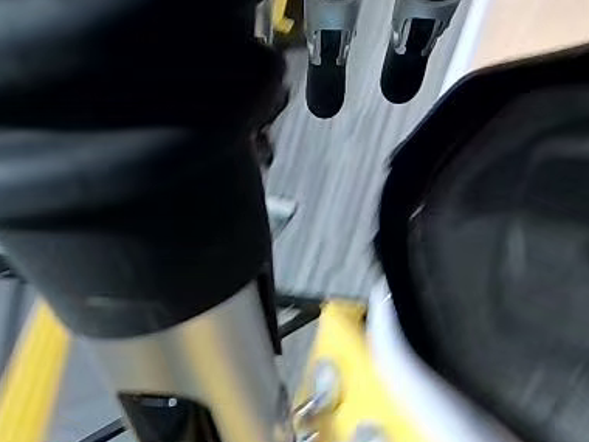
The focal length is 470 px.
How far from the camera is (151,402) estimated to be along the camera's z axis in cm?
8.8

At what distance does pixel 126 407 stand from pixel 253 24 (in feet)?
0.24

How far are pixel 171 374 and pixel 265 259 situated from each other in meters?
0.03

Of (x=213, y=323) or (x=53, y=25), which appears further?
(x=213, y=323)

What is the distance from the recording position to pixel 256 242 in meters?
0.08

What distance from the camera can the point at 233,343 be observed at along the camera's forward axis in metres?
0.08

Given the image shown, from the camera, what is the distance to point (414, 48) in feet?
0.51

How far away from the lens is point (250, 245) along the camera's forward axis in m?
0.08

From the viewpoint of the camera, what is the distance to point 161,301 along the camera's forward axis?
0.07 metres

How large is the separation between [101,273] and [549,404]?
168 millimetres

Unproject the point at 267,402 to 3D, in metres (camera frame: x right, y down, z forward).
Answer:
(-0.006, 0.037, 0.098)

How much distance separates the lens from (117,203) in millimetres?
60

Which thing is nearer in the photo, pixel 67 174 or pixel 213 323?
pixel 67 174

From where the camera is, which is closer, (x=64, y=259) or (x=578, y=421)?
(x=64, y=259)

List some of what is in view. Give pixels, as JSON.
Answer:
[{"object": "housing", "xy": [585, 261]}]

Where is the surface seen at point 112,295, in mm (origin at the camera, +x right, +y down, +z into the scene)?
(-28, 11, 71)

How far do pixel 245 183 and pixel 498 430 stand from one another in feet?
0.47

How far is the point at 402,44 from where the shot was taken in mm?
154
